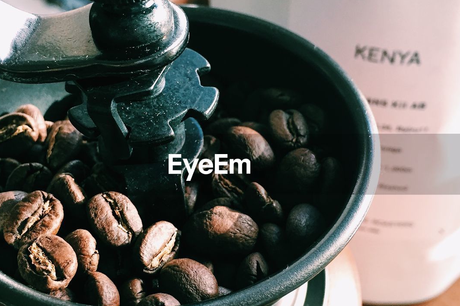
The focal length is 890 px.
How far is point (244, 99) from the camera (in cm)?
18.8
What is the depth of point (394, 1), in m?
0.181
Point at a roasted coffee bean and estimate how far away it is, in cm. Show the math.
Location: (221, 232)
Edge pixels: (185, 229), (257, 235)
Span in the image = sqrt((257 - 185)^2 + (235 - 229)^2) = 72 px
Real span: about 1.3 cm
Distance = focal length * real span / span in the image = 890 * 1.3 / 72 = 16.1 cm
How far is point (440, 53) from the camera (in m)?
0.187
